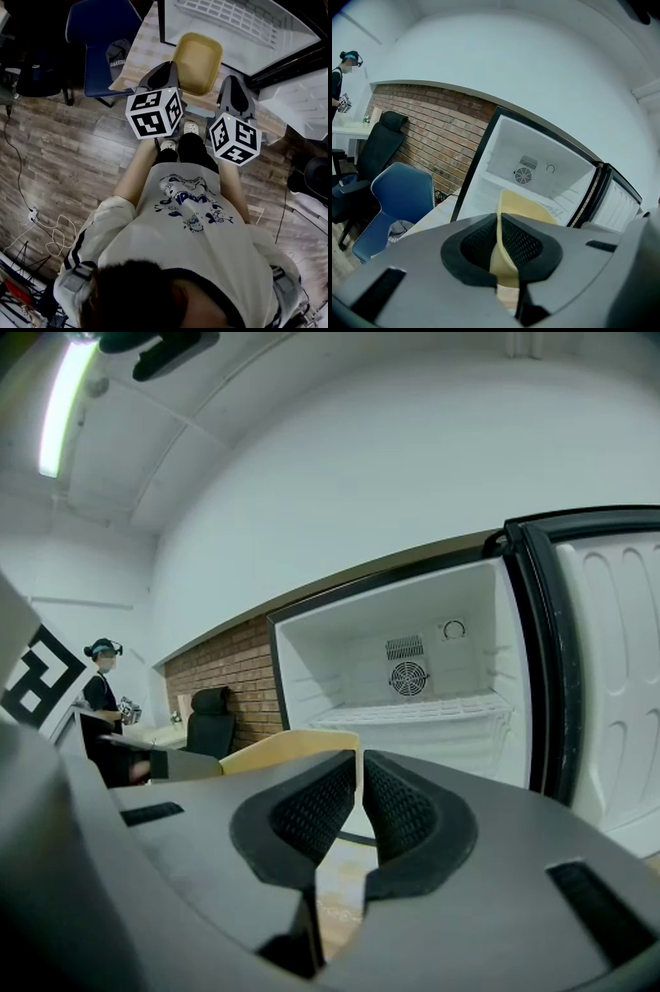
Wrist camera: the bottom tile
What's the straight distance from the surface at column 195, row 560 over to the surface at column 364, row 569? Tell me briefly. I'd say 132.8 cm.
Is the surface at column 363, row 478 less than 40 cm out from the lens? No.
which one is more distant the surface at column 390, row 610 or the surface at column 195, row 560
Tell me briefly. The surface at column 195, row 560 is the farther one.
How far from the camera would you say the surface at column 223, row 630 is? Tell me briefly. It's roughly 112.6 cm from the lens.
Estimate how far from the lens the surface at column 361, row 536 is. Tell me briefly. Maybe 56.8 cm.
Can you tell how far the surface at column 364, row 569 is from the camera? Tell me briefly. Around 61.0 cm.
